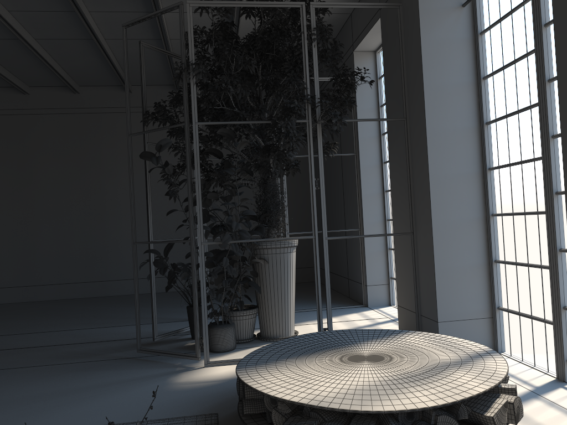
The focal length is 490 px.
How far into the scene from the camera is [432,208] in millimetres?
4464

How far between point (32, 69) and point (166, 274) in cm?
461

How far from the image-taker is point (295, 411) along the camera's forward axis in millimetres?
2664

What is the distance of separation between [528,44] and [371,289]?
414 centimetres

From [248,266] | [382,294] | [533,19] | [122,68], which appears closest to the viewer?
[533,19]

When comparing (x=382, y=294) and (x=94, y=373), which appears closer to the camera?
(x=94, y=373)

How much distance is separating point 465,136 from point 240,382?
2989 millimetres

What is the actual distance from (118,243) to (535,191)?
8.23 meters

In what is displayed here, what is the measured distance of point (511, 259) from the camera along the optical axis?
4.25 metres

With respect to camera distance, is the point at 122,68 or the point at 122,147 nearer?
the point at 122,68

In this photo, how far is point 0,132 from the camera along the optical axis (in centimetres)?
982

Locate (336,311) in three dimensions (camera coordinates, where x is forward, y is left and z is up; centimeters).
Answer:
(692, -75, -140)

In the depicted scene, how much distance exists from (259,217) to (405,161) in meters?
1.71

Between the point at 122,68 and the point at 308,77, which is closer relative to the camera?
the point at 308,77

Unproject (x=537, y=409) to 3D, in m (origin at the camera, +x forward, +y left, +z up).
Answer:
(3.15, -1.63, -1.26)

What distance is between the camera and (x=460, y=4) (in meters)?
4.57

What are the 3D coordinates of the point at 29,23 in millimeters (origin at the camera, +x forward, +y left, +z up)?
(7000, 3619, 2695)

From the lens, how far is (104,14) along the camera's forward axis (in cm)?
683

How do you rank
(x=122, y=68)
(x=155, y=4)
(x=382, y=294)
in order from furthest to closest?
(x=122, y=68)
(x=382, y=294)
(x=155, y=4)

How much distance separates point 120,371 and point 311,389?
253cm

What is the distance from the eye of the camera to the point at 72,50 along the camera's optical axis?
811 centimetres

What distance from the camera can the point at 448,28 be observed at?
454 centimetres

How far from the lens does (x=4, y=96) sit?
9851 mm
